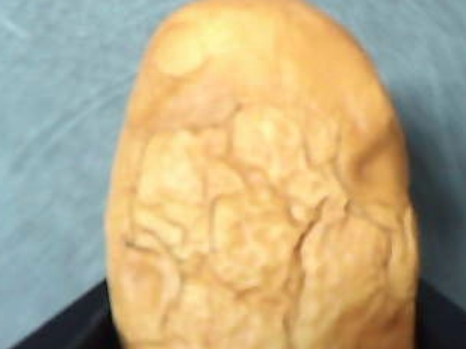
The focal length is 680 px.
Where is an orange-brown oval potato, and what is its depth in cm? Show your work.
Location: (264, 265)
Endpoints: (108, 242), (415, 242)
Size in the image = 415 − 108 = 307 px
True size ≈ 4.6 cm
Depth = focal length × true size / size in the image = 680 × 4.6 / 307 = 10.2 cm
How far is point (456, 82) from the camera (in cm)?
17.2
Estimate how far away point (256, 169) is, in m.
0.099
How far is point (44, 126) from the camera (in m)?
0.176
